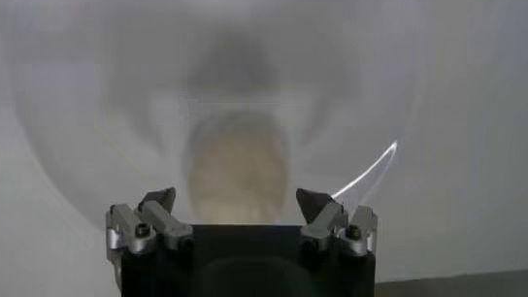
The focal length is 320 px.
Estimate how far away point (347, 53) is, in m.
0.271
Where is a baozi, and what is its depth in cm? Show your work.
Pixel: (236, 177)
Edges: (187, 176), (286, 176)
Size in pixels = 286 − 187 = 99 px
True size ≈ 8.5 cm
Depth = focal length × true size / size in pixels = 320 × 8.5 / 99 = 27.5 cm
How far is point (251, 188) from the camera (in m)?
0.272
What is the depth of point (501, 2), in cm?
28.0
